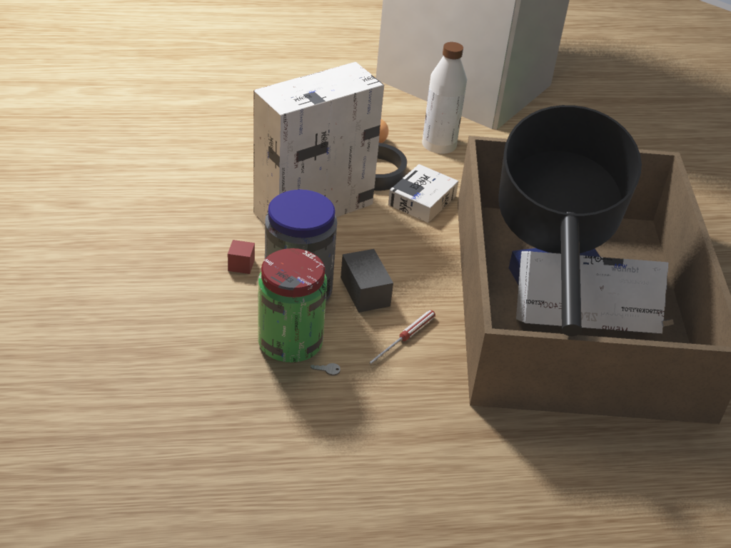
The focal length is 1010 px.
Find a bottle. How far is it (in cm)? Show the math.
Location: (445, 101)
Opposite edges: (438, 153), (454, 42)
Apparent size = sqrt((454 - 438)^2 + (153 - 42)^2) = 112 px
Real size: about 17.8 cm
Depth = focal length * real size / apparent size = 1010 * 17.8 / 112 = 160.5 cm
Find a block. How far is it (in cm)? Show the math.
Location: (366, 280)
Opposite edges: (353, 253), (380, 308)
Apparent size = sqrt((380 - 353)^2 + (308 - 253)^2) = 61 px
Real size: about 8.2 cm
Depth = focal length * real size / apparent size = 1010 * 8.2 / 61 = 135.8 cm
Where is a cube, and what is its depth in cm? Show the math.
Location: (240, 256)
Opposite edges: (238, 272), (243, 241)
Apparent size = sqrt((243 - 238)^2 + (272 - 241)^2) = 31 px
Real size: about 4.2 cm
Depth = focal length * real size / apparent size = 1010 * 4.2 / 31 = 136.8 cm
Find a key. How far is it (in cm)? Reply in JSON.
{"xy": [328, 369], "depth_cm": 122.9}
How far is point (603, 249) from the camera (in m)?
1.446
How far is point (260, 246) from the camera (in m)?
1.399
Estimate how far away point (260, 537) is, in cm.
104.6
